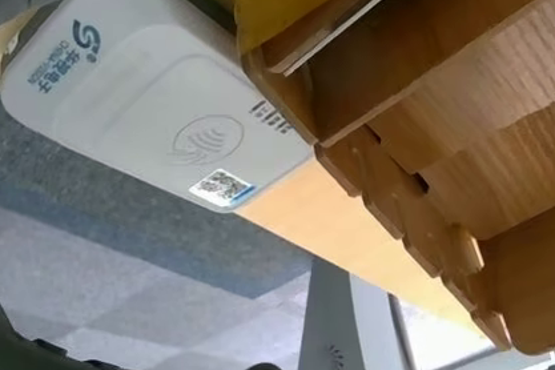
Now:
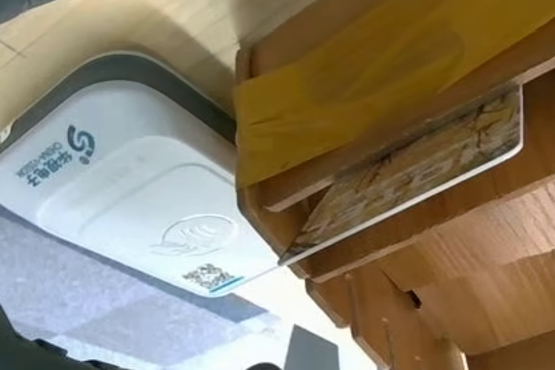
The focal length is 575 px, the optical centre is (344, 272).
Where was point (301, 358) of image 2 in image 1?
[319, 324]
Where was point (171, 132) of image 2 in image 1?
[172, 20]
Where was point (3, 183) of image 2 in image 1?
[16, 93]
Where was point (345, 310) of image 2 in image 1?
[355, 177]
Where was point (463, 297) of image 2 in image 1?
[469, 176]
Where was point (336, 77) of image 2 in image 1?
out of view
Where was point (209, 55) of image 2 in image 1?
out of view
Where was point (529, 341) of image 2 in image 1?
[537, 218]
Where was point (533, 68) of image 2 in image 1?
out of view
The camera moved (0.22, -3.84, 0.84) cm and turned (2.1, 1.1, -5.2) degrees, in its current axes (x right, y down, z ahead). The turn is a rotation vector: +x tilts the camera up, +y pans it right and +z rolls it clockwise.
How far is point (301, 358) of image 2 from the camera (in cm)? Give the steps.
In image 1: (319, 324)
Lens distortion: small
Corrected for the turn = (319, 324) rotated by (-2.1, -1.1, 5.2) degrees = (302, 342)
Shift in y = 342 - 358 = -16 px
Pixels from centre = 342 - 272 = 70 px
Depth = (focal length · move down - pixels from centre · move ahead) / shift = (575 · (-3.84) - 70 · 0.84) / (-16) = (-2208 - 58.8) / (-16) = -2266.8 / (-16) = 141.7 cm
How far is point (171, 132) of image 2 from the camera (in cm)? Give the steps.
In image 1: (172, 20)
Lens distortion: small
Corrected for the turn = (172, 20) rotated by (-2.1, -1.1, 5.2) degrees = (185, 29)
Shift in y = 29 - 132 = -103 px
Pixels from centre = 29 - 272 = -243 px
Depth = (focal length · move down - pixels from centre · move ahead) / shift = (575 · (-3.84) - (-243) · 0.84) / (-103) = (-2208 - (-204.12)) / (-103) = -2003.88 / (-103) = 19.5 cm
